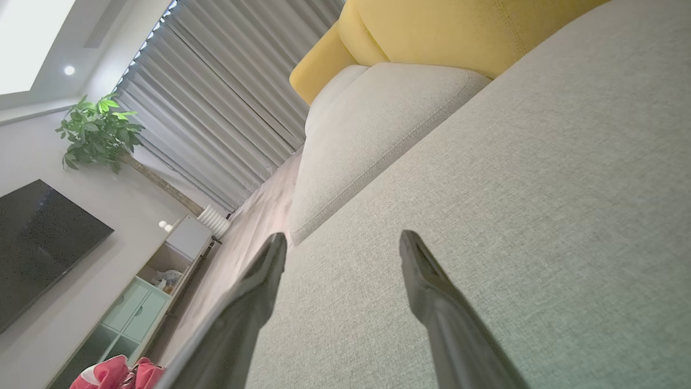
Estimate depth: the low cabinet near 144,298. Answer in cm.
200.4
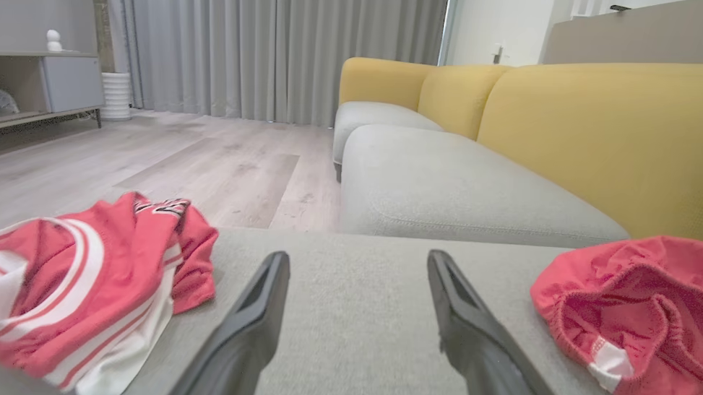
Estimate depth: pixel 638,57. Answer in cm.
119.1
